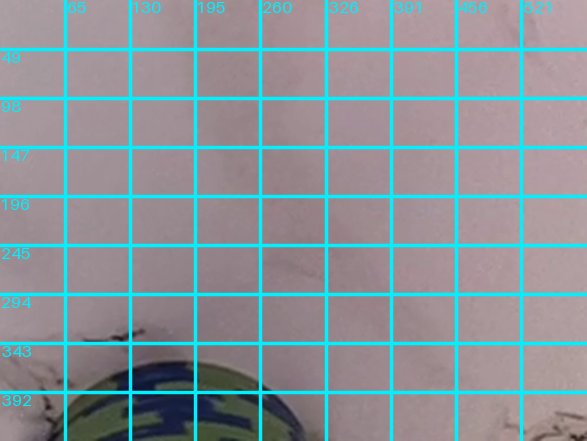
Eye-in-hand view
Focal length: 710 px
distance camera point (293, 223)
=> Point (293, 223) lies at roughly 94 mm from the camera.
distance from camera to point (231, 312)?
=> Point (231, 312) lies at roughly 95 mm from the camera.
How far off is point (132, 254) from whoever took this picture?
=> The z-distance from the camera to point (132, 254) is 90 mm.
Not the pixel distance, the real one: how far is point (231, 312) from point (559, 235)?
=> The estimated distance from point (559, 235) to point (231, 312) is 51 mm.
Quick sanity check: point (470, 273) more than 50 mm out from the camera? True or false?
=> True.
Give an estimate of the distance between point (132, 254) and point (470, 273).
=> The direct distance between point (132, 254) and point (470, 273) works out to 48 mm.
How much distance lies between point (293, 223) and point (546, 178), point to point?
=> The distance of point (293, 223) from point (546, 178) is about 39 mm.
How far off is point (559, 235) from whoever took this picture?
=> The estimated depth of point (559, 235) from the camera is 104 mm.
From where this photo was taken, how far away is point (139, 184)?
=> Point (139, 184) lies at roughly 89 mm from the camera.
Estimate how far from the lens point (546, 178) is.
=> Seen from the camera, point (546, 178) lies at a depth of 102 mm.
